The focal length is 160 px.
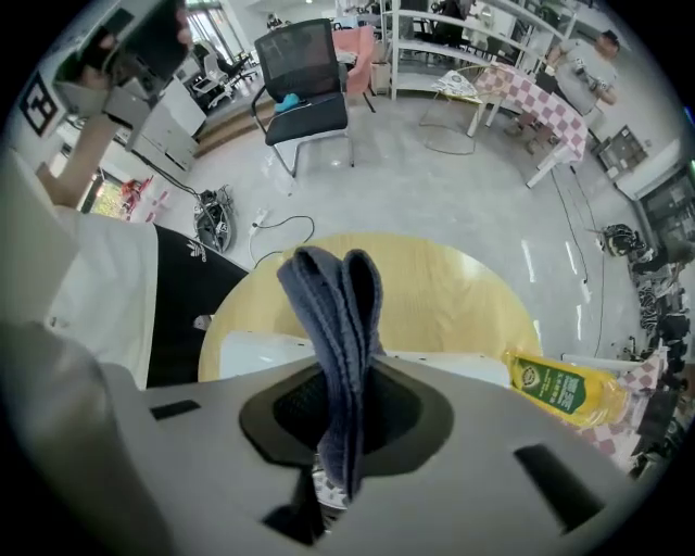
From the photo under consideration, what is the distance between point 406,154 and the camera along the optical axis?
1.09m

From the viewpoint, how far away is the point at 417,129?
1144 millimetres

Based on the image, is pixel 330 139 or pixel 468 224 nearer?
pixel 468 224

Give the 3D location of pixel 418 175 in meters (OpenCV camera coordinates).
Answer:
(0.507, -0.708, 1.038)

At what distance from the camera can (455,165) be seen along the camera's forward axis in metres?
1.02

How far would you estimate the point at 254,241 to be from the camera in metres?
1.08

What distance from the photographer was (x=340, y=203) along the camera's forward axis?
106.1cm

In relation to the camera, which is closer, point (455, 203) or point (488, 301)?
point (488, 301)

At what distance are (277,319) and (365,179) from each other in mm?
1159

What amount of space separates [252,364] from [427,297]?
7.99 inches

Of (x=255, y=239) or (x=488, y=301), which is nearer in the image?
(x=488, y=301)

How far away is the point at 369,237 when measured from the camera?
214mm

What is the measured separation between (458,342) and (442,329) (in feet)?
0.10

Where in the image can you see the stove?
(255, 353)

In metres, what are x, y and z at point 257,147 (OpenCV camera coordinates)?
(-0.971, -1.334, 1.351)

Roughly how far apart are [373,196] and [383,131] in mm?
763

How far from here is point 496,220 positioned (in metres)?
0.90

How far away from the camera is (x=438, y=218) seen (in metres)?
0.95
